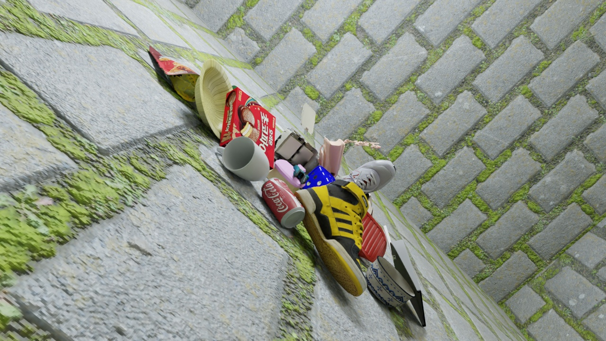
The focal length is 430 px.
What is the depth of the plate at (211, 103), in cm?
96.6
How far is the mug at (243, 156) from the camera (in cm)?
86.1
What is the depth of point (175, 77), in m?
1.021
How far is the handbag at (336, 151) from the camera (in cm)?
129.1
